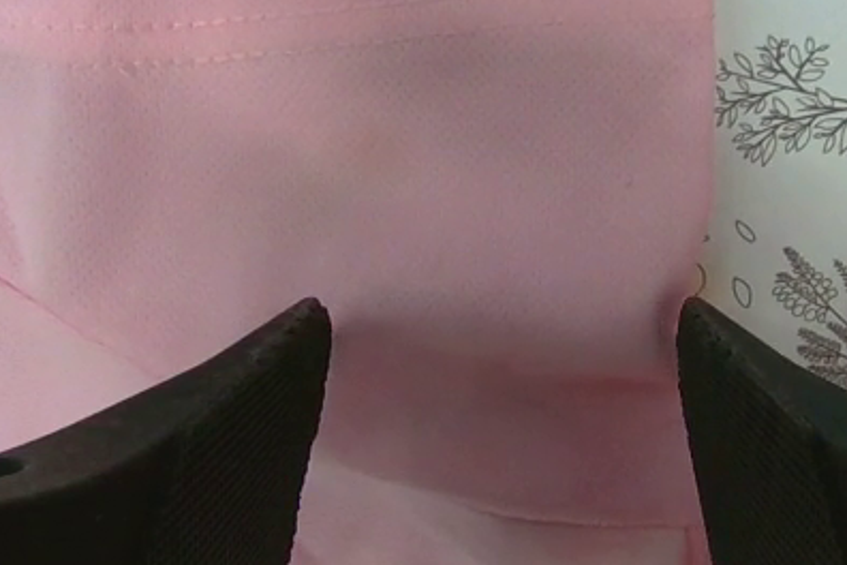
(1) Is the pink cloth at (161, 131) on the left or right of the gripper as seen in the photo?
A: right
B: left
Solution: B
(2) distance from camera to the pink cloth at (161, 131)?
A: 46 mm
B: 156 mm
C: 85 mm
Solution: B
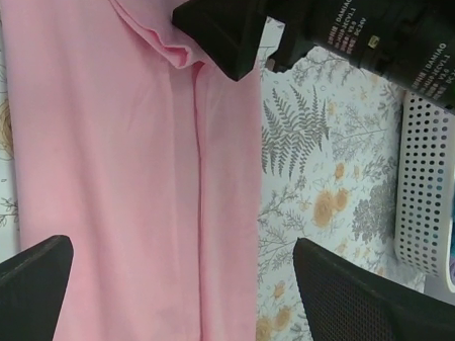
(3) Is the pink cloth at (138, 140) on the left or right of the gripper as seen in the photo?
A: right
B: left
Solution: B
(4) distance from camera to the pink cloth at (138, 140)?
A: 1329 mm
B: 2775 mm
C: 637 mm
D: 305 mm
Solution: D
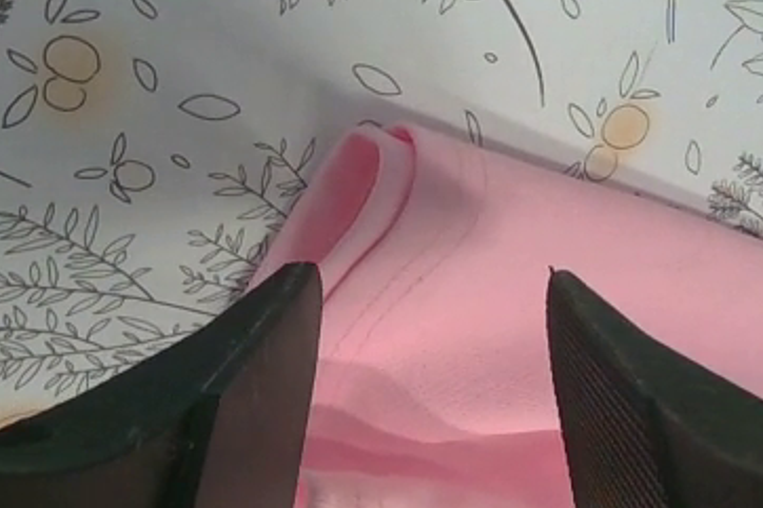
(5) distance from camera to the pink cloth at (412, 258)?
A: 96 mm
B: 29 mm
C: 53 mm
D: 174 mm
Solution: D
